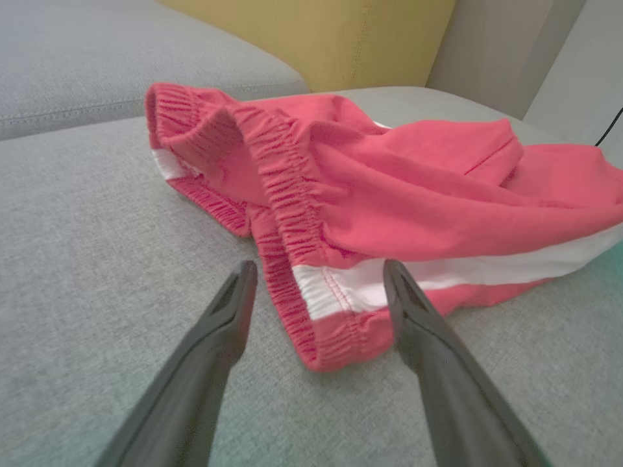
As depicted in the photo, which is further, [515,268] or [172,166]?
[172,166]

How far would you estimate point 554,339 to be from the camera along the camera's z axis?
0.16 meters

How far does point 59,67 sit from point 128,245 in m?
0.41

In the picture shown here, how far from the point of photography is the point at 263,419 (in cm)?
10.9

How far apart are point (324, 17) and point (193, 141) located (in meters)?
0.56

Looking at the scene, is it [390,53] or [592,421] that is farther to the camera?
[390,53]

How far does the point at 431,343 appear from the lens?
71 mm

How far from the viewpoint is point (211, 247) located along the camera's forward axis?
0.539ft

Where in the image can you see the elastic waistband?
(287, 195)

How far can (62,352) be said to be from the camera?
115 millimetres

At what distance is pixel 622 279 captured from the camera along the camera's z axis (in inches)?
8.47

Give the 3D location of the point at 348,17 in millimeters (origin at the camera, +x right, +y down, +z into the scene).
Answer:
(66, -383, 567)

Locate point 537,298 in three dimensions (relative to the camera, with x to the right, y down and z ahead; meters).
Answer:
(0.135, 0.038, 0.181)

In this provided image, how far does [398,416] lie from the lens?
0.385ft

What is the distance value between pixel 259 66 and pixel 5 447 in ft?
2.01

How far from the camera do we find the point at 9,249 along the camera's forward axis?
14.8cm

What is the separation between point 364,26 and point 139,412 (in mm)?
669

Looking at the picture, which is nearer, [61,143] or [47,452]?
[47,452]
